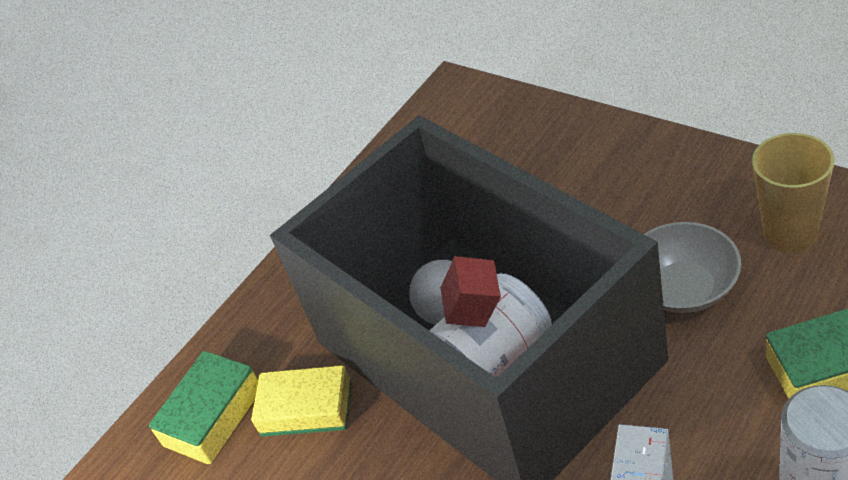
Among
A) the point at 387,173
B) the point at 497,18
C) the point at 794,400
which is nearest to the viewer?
the point at 794,400

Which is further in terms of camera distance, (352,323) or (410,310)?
(410,310)

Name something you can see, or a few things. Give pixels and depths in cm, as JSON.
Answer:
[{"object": "cup", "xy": [792, 204], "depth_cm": 106.2}]

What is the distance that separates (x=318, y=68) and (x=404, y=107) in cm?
129.0

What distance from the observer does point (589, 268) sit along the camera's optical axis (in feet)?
3.406

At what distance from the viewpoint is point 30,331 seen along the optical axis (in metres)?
2.261

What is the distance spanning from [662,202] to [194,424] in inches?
21.36

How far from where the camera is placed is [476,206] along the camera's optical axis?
1.132m

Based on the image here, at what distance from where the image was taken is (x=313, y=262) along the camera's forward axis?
1017mm

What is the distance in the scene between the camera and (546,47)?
2525mm

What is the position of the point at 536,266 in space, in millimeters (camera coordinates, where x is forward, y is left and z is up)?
(1118, -113, -27)

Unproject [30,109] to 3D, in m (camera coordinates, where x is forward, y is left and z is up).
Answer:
(2.796, 0.986, 0.327)

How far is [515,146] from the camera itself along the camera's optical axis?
131.6cm

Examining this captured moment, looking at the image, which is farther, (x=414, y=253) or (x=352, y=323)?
(x=414, y=253)

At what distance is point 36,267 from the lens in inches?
94.06

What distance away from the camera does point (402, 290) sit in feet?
3.927

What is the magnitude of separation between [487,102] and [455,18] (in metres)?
1.342

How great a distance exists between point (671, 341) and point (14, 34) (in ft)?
8.164
